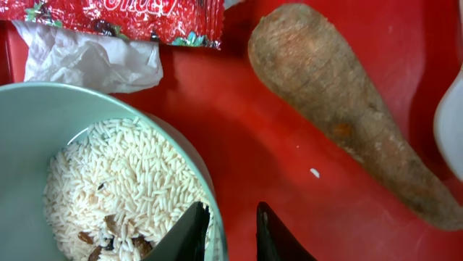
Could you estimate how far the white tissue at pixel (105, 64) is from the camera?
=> About 101 mm.
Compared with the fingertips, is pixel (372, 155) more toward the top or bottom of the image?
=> Top.
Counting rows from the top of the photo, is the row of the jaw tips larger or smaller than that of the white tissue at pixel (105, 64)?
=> Larger.
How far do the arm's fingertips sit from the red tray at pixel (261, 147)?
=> About 38 mm.
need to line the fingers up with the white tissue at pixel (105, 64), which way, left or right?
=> Left.
